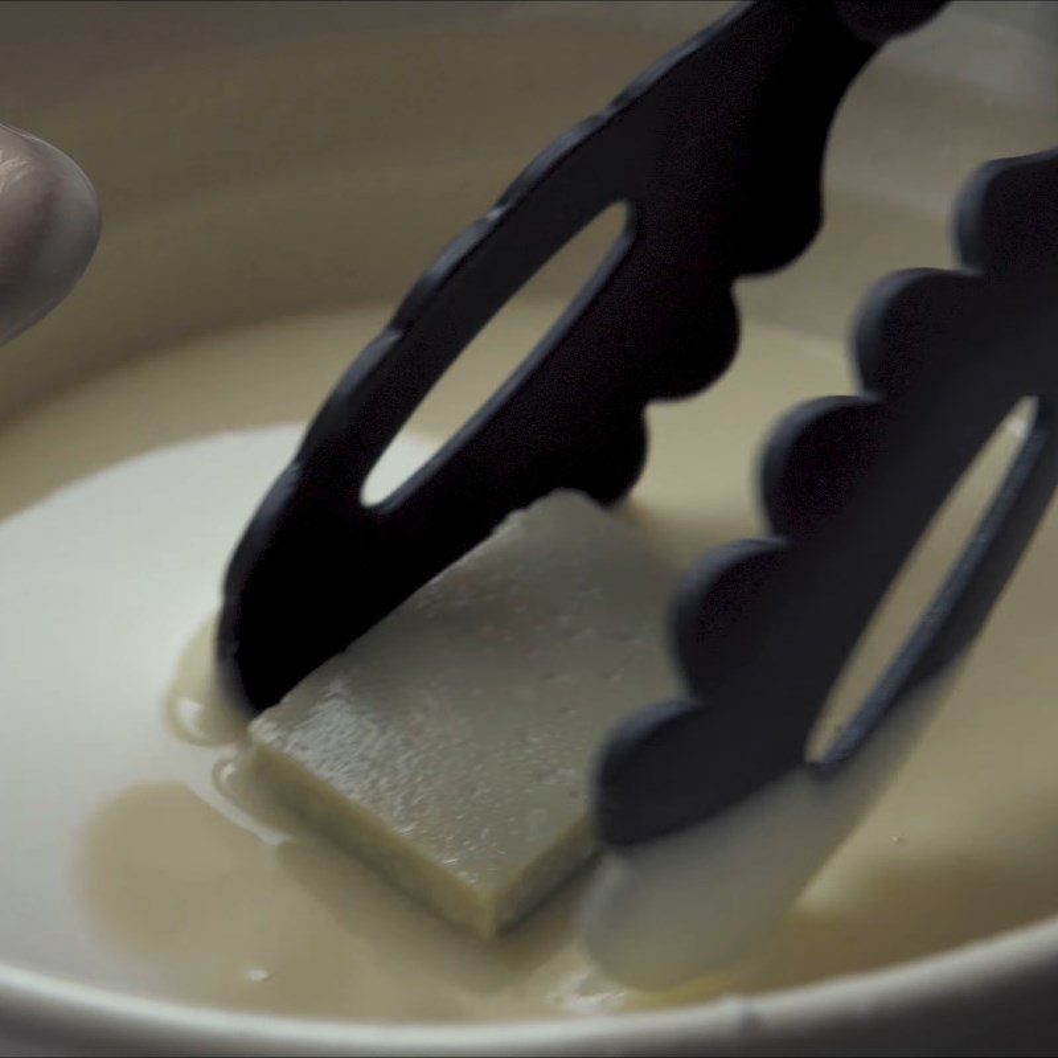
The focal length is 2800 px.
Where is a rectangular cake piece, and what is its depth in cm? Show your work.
Location: (480, 714)
Edges: (361, 853), (635, 536)
Span in pixels = √((635 - 361)² + (853 - 536)²) = 419 px
Actual span ≈ 4.6 cm
Distance from the camera = focal length · actual span / span in pixels = 2800 · 4.6 / 419 = 30.7 cm
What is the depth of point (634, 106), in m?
0.324
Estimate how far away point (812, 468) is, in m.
0.263
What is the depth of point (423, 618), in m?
0.321
